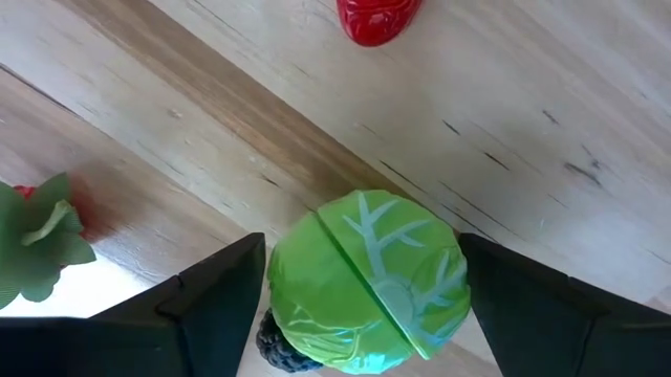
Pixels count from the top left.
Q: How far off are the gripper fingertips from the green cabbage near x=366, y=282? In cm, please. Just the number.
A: 3.1
